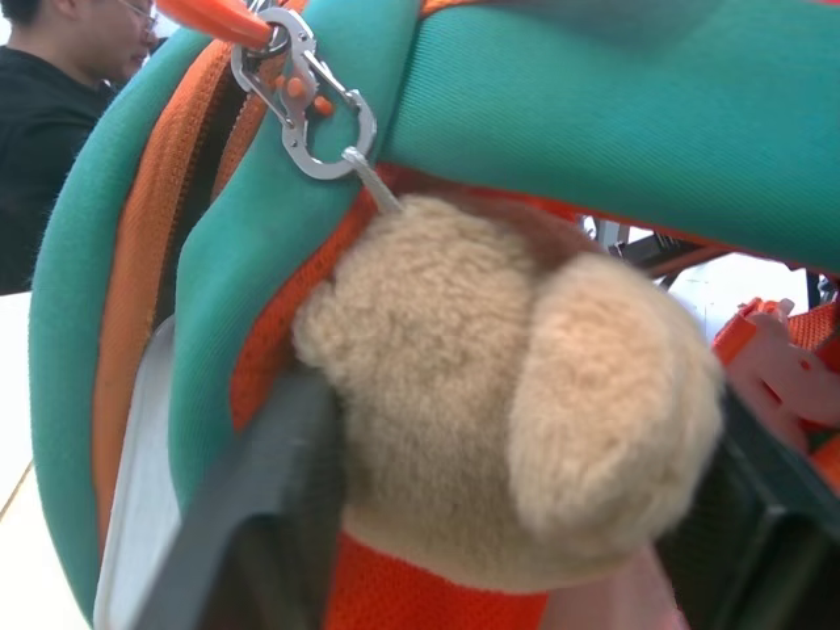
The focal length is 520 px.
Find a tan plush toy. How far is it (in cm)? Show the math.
Location: (513, 393)
Edge pixels: (294, 336), (701, 477)
Apparent span = √((701 − 294)² + (477 − 336)²) = 431 px
Actual span ≈ 6.0 cm
Depth = focal length × actual span ÷ apparent span = 520 × 6.0 ÷ 431 = 7.2 cm
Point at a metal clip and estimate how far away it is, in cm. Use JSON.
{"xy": [303, 103], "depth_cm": 8.3}
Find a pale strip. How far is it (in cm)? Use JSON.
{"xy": [138, 486], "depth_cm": 9.9}
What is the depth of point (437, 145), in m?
0.082
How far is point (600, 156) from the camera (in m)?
0.077
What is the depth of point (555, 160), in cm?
7.8
